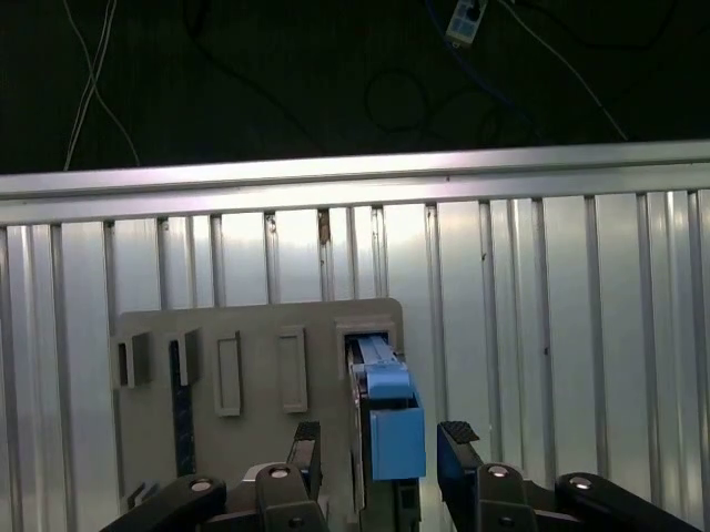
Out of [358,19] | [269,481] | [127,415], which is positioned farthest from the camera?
[358,19]

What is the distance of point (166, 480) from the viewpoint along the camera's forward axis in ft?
1.034

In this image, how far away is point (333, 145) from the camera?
115.2 cm

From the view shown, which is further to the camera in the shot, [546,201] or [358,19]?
[358,19]

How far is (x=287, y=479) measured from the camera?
0.104 metres

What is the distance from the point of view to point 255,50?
1.152 m

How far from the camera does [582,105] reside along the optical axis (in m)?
1.159

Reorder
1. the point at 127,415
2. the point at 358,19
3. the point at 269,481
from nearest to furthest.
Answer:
the point at 269,481 → the point at 127,415 → the point at 358,19

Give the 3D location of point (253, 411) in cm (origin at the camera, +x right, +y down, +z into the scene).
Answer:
(-7.1, 10.2, 31.7)

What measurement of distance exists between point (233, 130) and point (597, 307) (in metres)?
1.039

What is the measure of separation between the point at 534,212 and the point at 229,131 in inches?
39.17

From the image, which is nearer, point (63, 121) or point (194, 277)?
point (194, 277)

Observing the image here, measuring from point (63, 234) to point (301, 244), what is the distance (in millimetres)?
177

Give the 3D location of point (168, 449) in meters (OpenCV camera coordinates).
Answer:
(-0.134, 0.130, 0.318)

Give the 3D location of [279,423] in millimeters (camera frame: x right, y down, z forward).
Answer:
(-53, 110, 317)

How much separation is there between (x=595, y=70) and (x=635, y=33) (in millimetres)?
147

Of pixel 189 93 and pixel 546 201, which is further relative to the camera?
pixel 189 93

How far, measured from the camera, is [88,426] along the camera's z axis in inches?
12.77

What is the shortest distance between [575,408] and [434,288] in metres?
0.139

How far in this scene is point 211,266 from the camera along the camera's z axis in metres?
0.326

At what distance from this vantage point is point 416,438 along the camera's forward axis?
16.7 cm

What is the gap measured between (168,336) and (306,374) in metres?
0.097

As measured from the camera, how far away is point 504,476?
11.0 cm
